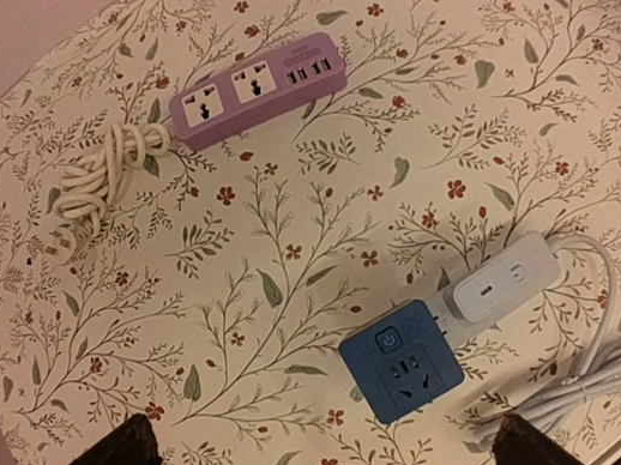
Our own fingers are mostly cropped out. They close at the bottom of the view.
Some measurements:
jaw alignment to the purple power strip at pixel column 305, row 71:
left by 18 millimeters / up by 75 millimeters
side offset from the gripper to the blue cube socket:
right by 44 millimeters
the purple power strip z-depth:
330 millimeters
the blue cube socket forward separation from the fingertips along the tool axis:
116 millimeters
